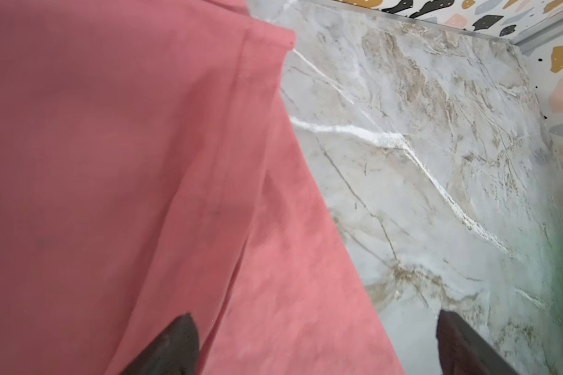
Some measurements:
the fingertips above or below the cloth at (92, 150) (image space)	below
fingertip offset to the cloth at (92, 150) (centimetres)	left 9.0; up 3.4; forward 5.3
